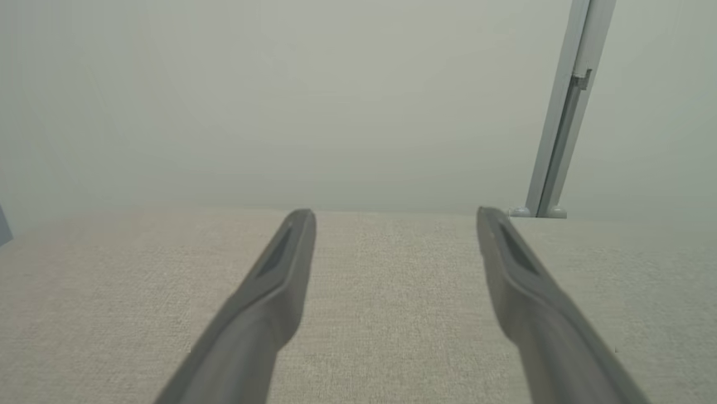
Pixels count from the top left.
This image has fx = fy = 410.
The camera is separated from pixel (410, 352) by 0.269 m.
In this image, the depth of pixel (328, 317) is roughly 0.302 m.
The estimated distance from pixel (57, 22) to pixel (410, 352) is 0.661 m.
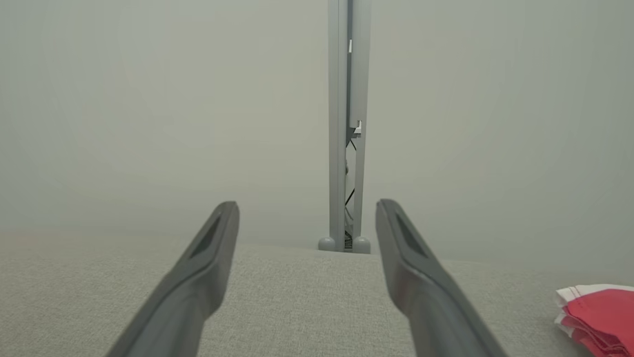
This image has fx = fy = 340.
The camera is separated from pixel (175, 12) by 0.640 m.
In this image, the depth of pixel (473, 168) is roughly 0.680 m.
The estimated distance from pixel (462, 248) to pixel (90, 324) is 0.669 m.
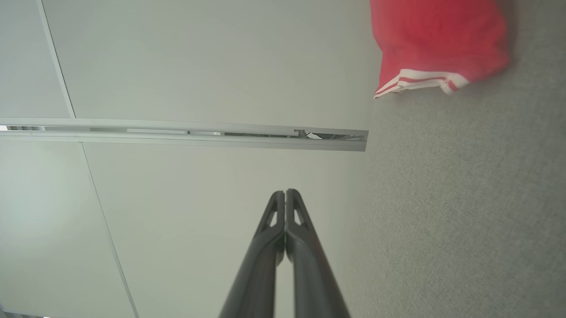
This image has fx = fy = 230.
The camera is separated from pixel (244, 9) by 0.617 m.
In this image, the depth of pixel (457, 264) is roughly 0.179 m.
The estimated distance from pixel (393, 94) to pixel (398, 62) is 0.103 m.
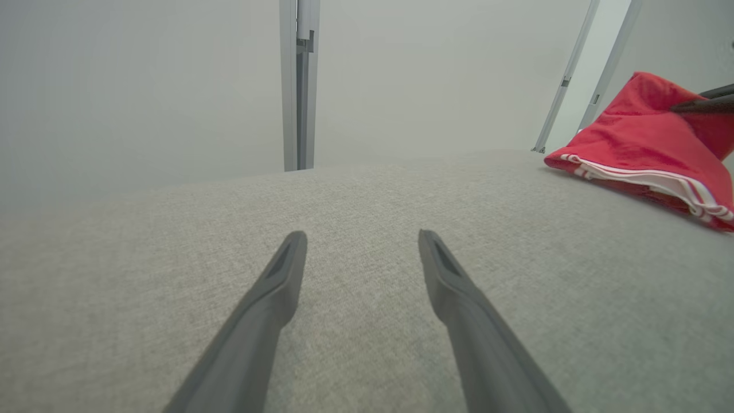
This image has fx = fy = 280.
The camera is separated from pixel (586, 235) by 0.208 m.
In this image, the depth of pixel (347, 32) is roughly 0.527 m.
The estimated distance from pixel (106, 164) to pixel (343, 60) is 0.427 m.
